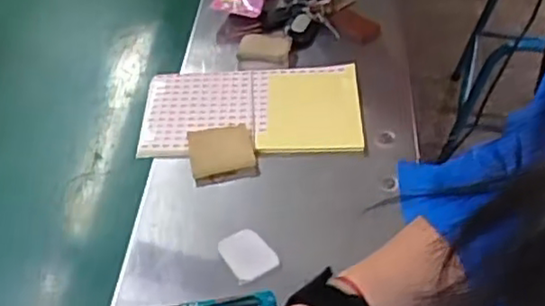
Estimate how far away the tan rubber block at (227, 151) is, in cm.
62.9
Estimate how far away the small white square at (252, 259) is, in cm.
54.6
